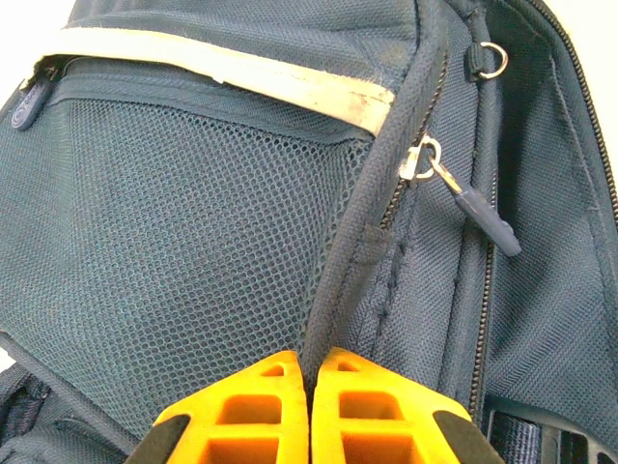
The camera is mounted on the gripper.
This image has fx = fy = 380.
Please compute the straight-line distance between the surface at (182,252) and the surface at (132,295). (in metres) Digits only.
0.019
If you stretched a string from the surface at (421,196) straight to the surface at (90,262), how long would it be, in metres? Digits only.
0.103
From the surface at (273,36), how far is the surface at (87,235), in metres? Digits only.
0.085
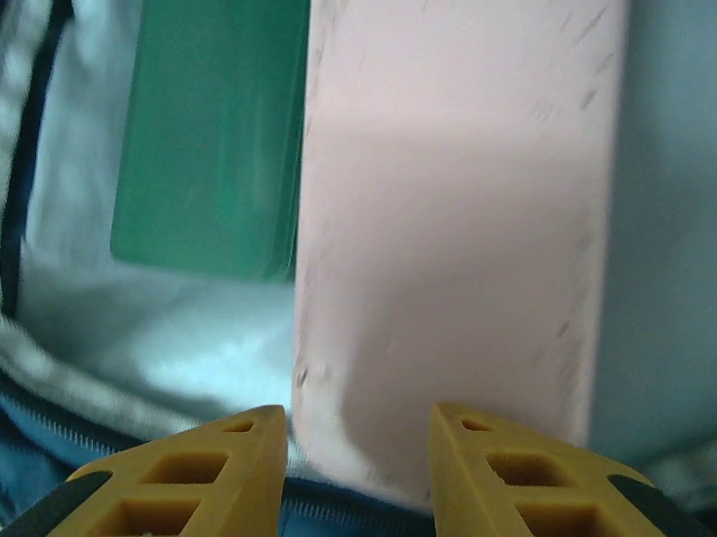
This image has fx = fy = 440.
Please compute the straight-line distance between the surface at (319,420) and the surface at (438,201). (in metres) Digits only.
0.055
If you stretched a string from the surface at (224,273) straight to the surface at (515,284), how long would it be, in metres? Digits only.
0.079
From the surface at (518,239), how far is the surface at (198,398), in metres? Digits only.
0.107
